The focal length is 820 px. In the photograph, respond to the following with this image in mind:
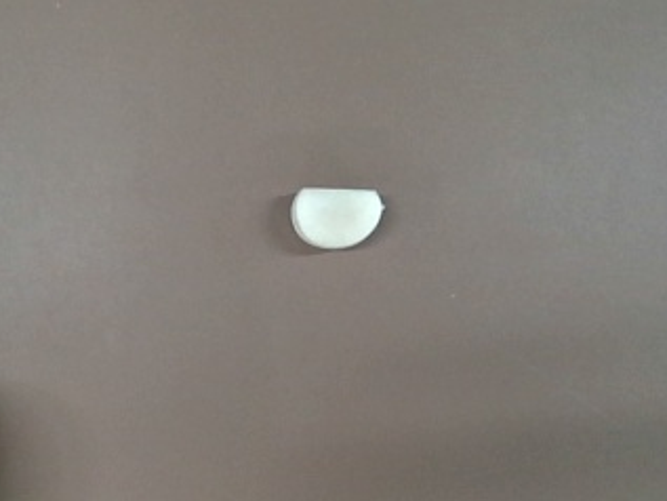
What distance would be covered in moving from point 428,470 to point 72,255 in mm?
319

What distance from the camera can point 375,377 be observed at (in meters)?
0.630

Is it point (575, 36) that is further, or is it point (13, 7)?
point (575, 36)

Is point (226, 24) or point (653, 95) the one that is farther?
point (653, 95)

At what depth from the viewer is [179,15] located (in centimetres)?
61.7

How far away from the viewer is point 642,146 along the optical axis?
66.2 cm

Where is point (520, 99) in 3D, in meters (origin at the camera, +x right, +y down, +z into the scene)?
(0.136, -0.110, 0.650)

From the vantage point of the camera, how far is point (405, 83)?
63.9cm

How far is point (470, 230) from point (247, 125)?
186 mm

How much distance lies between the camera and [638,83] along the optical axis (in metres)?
0.662

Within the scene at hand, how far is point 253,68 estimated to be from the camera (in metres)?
0.623

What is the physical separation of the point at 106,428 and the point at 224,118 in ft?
0.824

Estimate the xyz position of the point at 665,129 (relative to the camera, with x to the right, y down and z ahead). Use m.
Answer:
(0.244, -0.088, 0.664)

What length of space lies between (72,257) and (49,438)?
0.141 meters

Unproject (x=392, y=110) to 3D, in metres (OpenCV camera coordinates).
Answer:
(0.041, -0.103, 0.637)

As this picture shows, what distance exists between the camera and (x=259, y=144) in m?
0.623

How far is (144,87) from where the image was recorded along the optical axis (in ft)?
2.006

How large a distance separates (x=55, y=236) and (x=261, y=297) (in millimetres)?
163

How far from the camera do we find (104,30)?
0.608 m

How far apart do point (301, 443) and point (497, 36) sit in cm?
33.7

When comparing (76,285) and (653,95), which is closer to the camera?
(76,285)
